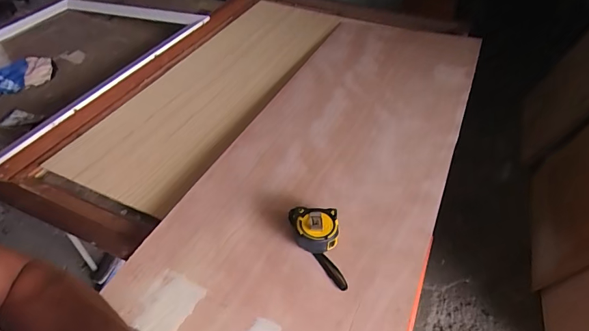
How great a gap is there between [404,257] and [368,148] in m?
0.25

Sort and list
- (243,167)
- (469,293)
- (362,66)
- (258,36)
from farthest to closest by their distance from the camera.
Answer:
(469,293) > (258,36) > (362,66) > (243,167)

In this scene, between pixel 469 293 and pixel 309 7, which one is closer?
pixel 309 7

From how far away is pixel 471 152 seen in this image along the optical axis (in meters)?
1.65

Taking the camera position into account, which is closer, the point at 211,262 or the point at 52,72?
the point at 211,262

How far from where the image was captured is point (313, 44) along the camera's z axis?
114.4 cm

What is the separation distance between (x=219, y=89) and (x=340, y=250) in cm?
60.6

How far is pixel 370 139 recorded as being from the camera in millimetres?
796

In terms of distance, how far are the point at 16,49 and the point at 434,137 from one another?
55.85 inches

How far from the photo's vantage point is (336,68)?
994mm

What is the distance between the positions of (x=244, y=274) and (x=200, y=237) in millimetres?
99

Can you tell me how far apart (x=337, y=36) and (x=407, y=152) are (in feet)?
1.84

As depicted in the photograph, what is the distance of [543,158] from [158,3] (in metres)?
1.76

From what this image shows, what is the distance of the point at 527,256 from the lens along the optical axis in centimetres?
151.1

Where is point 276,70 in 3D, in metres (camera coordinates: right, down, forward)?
(-0.051, -0.267, 1.063)

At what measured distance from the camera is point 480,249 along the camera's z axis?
155.1 cm

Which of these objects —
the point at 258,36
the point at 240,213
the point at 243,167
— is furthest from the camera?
the point at 258,36

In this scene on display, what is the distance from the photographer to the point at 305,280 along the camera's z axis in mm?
552

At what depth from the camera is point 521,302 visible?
141.1 centimetres

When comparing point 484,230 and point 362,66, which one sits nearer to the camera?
point 362,66

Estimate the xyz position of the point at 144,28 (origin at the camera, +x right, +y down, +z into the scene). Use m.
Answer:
(-0.489, -0.447, 1.238)

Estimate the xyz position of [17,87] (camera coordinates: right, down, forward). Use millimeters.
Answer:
(-735, -206, 1008)

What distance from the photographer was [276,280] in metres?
0.56
